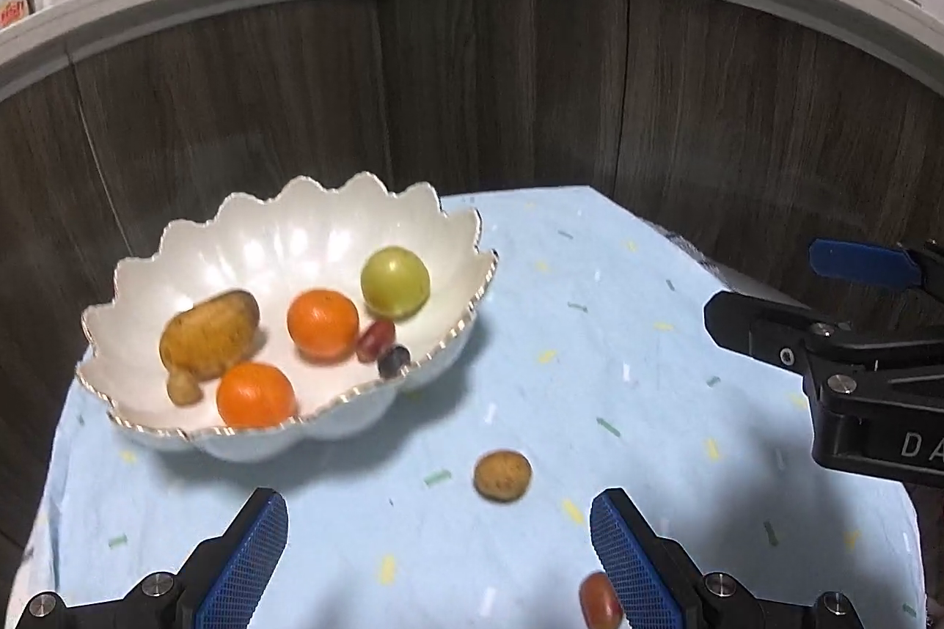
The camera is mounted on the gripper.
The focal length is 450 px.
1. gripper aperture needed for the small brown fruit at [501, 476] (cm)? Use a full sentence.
A grasp on the small brown fruit at [501, 476] requires a jaw opening of about 2.8 cm.
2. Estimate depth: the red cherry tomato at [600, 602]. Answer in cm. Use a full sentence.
In this image, the depth of the red cherry tomato at [600, 602] is roughly 16.6 cm.
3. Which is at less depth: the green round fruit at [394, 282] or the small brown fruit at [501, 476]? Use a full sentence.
From the camera's viewpoint, the closer of the green round fruit at [394, 282] and the small brown fruit at [501, 476] is the small brown fruit.
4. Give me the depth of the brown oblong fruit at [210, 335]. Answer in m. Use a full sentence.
The estimated depth of the brown oblong fruit at [210, 335] from the camera is 0.261 m.
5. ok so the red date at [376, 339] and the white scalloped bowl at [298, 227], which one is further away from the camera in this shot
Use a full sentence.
Depth comparison of the red date at [376, 339] and the white scalloped bowl at [298, 227]: the farther is the white scalloped bowl.
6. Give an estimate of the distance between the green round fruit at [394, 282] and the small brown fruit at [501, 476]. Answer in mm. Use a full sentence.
The distance separating the green round fruit at [394, 282] and the small brown fruit at [501, 476] is roughly 149 mm.
